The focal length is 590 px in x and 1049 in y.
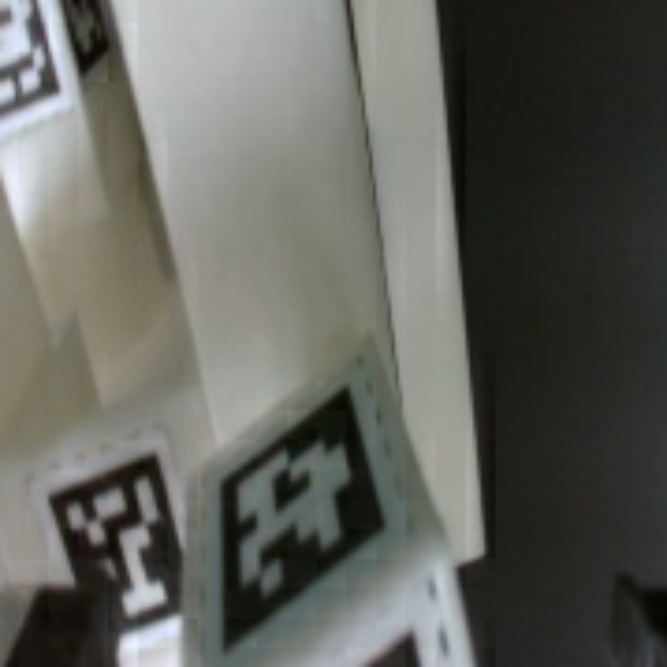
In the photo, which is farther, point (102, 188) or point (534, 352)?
point (534, 352)

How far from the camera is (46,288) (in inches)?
6.69

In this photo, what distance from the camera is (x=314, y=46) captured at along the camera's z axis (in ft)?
0.271

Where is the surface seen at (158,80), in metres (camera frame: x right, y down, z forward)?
(-0.025, -0.020, 0.083)

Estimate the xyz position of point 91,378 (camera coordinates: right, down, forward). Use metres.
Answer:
(-0.055, 0.006, 0.133)

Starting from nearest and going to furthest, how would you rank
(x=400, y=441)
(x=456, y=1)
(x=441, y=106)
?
1. (x=400, y=441)
2. (x=441, y=106)
3. (x=456, y=1)

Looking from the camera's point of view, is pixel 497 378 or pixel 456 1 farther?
pixel 497 378

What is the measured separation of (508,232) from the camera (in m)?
0.196

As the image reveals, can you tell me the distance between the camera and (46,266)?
6.64 inches

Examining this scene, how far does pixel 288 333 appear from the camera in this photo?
0.094 m

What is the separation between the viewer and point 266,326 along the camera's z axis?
0.308 ft

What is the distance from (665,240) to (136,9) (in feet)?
0.600

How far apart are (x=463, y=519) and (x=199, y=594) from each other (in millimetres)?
128

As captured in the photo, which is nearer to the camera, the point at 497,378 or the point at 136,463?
the point at 136,463

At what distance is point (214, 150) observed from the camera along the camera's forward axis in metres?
0.086

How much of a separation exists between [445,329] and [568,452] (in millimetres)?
73

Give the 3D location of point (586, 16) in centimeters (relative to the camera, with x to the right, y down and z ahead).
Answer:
(7.8, -5.5, 18.2)

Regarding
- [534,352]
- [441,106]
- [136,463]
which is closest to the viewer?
[136,463]

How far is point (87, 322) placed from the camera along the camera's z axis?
0.172 m

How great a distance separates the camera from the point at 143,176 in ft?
0.607

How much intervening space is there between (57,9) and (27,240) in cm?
3.9

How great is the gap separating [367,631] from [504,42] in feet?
0.472
